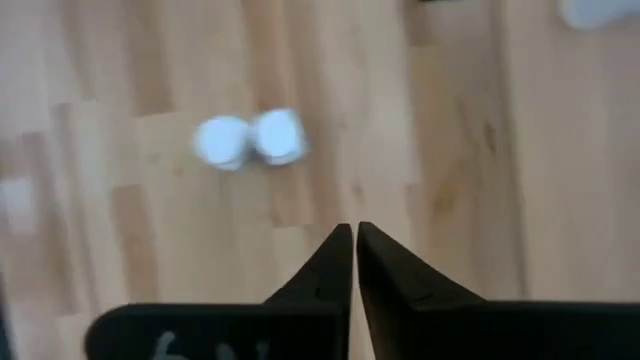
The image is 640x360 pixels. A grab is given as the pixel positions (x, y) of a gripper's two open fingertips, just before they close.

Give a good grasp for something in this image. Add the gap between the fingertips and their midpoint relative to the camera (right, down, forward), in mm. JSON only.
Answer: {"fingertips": [[262, 168], [301, 109]], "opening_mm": 66, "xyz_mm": [-39, -41, 306]}

